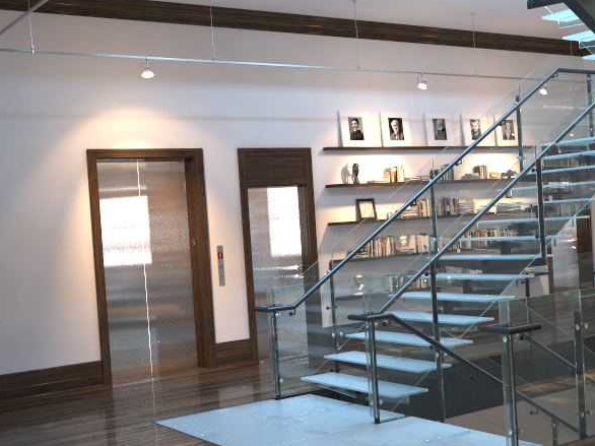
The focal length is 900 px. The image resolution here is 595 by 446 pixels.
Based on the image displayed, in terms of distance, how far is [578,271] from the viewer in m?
11.4

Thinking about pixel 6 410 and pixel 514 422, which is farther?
pixel 6 410

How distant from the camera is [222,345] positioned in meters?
11.1

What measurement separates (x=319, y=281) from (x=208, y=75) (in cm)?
349

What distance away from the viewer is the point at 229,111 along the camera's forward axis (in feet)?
37.2

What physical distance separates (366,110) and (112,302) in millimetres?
4409

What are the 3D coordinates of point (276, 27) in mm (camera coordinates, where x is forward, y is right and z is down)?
(11708, -265, -2512)

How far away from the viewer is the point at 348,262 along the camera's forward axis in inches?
368

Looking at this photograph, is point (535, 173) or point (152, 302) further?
point (152, 302)

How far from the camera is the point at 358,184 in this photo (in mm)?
12156

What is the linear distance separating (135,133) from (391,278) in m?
3.48

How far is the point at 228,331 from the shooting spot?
11.2m

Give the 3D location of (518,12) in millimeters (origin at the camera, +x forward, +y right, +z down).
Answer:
(12351, 3030, -2879)

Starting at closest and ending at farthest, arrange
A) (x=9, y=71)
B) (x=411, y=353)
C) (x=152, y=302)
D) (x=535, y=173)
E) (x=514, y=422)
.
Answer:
(x=514, y=422), (x=411, y=353), (x=535, y=173), (x=9, y=71), (x=152, y=302)

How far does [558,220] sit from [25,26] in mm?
6048

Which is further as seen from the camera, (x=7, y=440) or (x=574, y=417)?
(x=7, y=440)

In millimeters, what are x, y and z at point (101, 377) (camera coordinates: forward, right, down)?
(10270, -2234, 1759)

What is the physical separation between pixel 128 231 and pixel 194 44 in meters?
2.42

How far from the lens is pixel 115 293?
35.2ft

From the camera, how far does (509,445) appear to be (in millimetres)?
6232

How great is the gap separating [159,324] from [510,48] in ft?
23.3

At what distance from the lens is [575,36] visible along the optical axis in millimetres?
8793

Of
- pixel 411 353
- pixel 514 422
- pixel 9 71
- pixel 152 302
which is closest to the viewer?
pixel 514 422
